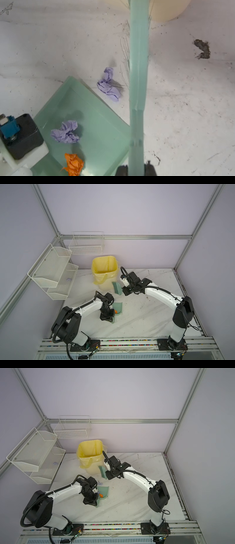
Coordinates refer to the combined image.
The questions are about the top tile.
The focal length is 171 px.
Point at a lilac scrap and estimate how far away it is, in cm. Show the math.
Pixel: (66, 132)
Edge pixels: (50, 134), (73, 131)
Size in pixels = sqrt((73 - 50)**2 + (134 - 131)**2) = 23 px
Real size ~ 3.8 cm
Depth = focal length * real size / size in pixels = 171 * 3.8 / 23 = 28.3 cm
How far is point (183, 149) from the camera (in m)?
0.24
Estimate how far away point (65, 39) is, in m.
0.30
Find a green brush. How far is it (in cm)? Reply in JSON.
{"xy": [138, 61], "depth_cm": 9.2}
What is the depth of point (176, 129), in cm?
24.6
